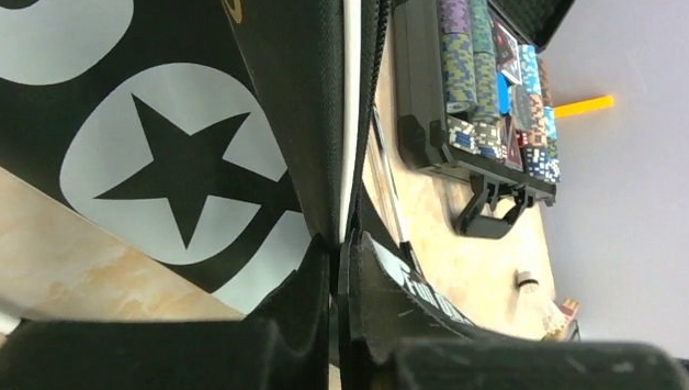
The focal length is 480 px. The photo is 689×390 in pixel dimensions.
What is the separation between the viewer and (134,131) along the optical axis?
24.1 centimetres

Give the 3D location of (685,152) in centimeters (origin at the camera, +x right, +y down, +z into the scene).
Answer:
(50.5, -6.4, 69.5)

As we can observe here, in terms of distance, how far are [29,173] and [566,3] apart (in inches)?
27.73

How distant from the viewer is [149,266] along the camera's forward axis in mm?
244

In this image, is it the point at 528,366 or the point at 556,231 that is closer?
the point at 528,366

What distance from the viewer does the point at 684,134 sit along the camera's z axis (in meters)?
0.693

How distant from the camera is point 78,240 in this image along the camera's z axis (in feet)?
0.718

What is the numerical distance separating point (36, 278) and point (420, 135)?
1.022 feet

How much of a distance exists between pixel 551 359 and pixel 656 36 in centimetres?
83.2

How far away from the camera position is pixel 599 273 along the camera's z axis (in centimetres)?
79.6

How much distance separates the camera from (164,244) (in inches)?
10.02

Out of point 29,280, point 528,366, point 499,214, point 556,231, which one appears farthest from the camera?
point 556,231

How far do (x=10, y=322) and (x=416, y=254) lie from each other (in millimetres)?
330

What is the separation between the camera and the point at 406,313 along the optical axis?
8.8cm

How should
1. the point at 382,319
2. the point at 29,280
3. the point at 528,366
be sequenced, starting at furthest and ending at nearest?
the point at 29,280
the point at 382,319
the point at 528,366

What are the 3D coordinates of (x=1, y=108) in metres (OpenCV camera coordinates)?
(-0.148, -0.037, 0.201)

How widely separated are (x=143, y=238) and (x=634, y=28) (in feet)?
2.506

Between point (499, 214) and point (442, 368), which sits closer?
point (442, 368)

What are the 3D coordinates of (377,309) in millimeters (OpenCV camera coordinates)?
(6, 21, 90)

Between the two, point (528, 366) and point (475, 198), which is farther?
point (475, 198)

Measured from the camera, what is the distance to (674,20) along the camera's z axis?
2.212 ft

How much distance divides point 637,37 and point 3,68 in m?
0.799

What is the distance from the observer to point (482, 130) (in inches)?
18.22
